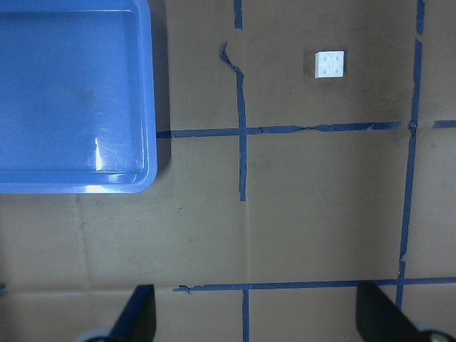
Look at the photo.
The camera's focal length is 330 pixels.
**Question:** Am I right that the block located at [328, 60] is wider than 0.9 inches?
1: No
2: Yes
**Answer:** 2

